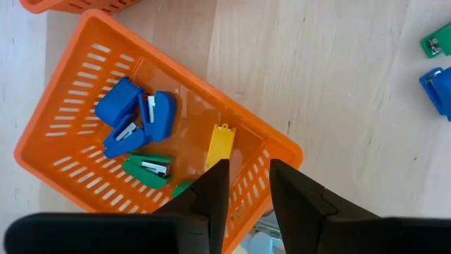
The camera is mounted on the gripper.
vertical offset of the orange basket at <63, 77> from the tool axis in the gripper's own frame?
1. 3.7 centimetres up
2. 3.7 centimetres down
1
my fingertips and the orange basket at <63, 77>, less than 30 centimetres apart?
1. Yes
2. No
1
